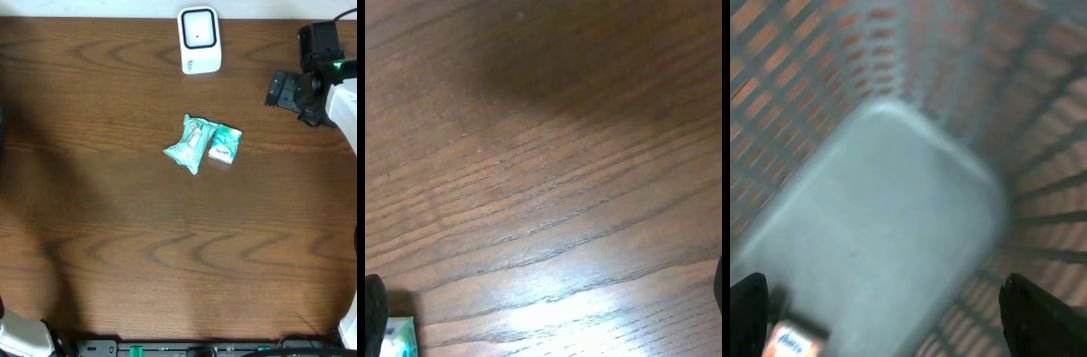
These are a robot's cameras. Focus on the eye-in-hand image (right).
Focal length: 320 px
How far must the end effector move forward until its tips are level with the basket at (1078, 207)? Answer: The basket at (1078, 207) is 0.143 m ahead.
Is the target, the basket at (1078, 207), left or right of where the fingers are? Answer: Right, judging by the image.
